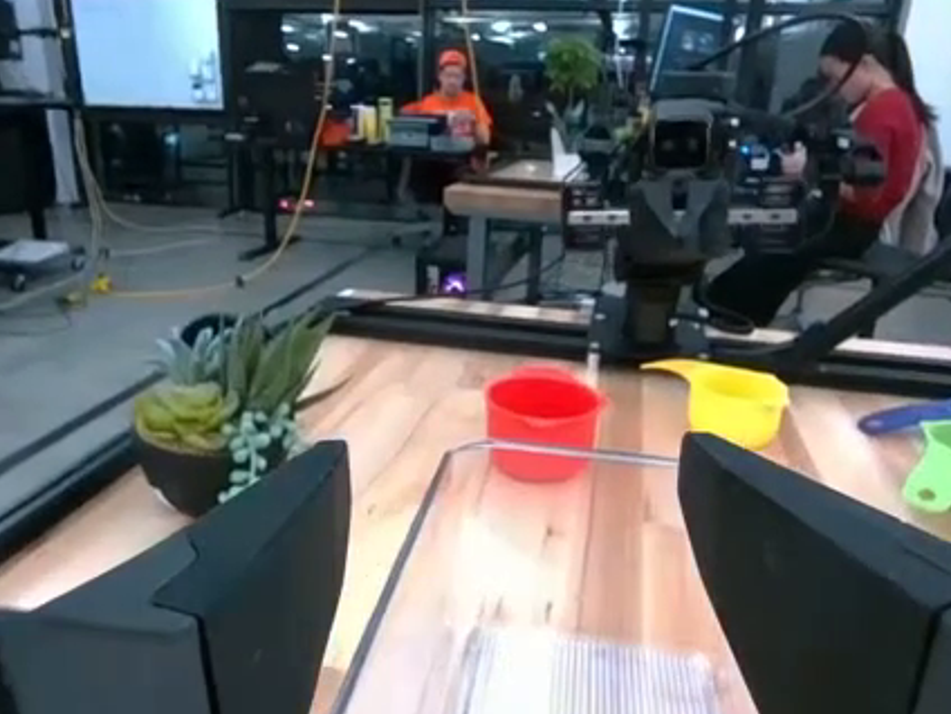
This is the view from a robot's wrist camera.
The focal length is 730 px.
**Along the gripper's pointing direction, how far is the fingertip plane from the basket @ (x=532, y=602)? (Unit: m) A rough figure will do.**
Still 0.23 m.

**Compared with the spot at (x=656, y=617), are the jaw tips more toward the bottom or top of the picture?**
The jaw tips are nearer the top of the picture than the spot at (x=656, y=617).

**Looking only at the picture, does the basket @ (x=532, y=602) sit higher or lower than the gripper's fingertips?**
The basket @ (x=532, y=602) is lower in the picture.

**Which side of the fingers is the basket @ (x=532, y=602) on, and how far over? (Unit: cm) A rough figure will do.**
4 cm right, roughly.

